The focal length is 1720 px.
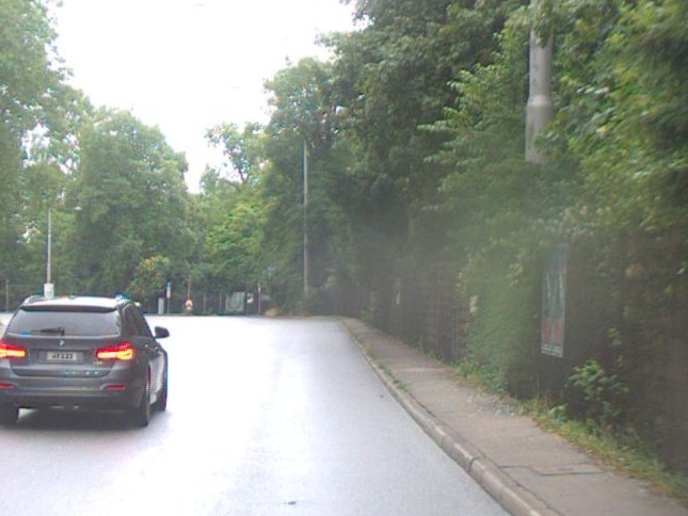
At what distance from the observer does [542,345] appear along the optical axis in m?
21.2

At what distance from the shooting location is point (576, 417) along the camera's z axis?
18.6 meters

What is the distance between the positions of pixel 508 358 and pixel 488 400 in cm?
107

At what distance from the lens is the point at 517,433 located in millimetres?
17260

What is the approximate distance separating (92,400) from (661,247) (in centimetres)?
704

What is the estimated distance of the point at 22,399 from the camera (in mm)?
18516

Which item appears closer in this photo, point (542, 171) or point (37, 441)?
point (37, 441)

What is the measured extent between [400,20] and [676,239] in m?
27.3

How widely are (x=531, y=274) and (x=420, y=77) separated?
18.9 metres

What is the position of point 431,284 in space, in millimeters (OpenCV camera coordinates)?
(1997, 574, 39400)

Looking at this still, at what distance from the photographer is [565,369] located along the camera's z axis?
19.2 meters

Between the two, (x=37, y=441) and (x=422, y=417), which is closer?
(x=37, y=441)

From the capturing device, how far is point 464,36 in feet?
126

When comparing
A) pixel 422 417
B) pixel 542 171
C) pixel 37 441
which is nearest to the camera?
pixel 37 441

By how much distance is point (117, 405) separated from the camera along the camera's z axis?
1860 cm

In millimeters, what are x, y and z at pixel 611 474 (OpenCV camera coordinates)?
(2046, 1582, 13157)

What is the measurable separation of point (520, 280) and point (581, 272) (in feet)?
8.33

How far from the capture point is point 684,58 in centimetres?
1087

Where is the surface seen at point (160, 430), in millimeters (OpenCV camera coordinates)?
(-2004, 1788, 18743)

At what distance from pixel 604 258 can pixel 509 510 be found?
5.11 metres

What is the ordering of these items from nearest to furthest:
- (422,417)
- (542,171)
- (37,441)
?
(37,441), (422,417), (542,171)

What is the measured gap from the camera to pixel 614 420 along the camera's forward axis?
16093 millimetres
